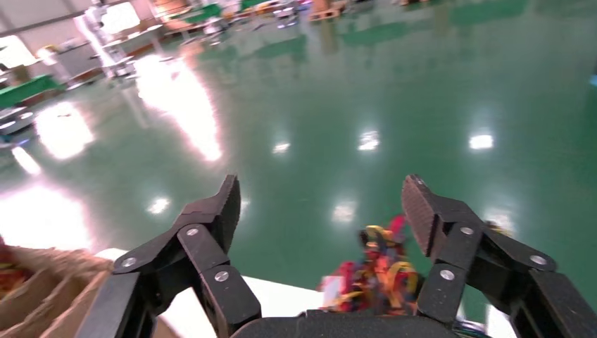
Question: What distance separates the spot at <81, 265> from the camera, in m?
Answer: 0.35 m

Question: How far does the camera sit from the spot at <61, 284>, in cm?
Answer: 32 cm

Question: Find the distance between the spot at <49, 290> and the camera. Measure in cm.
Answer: 38 cm

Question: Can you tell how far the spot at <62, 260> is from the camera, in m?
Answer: 0.37 m

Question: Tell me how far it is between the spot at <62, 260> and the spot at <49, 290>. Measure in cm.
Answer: 4 cm

